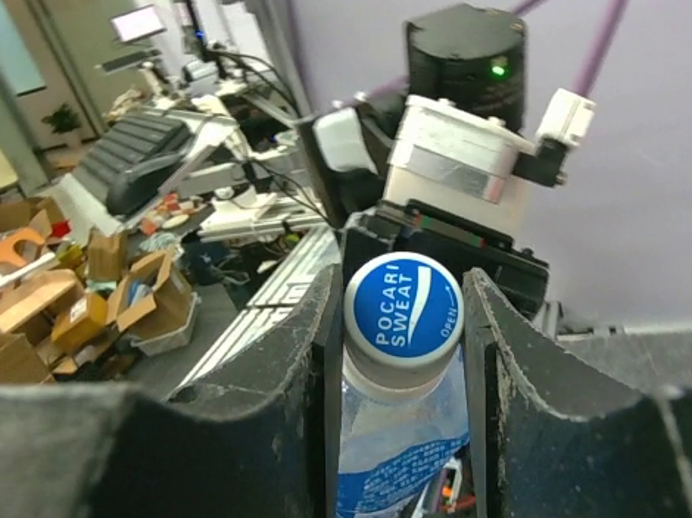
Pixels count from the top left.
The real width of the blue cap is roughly 2.3 cm.
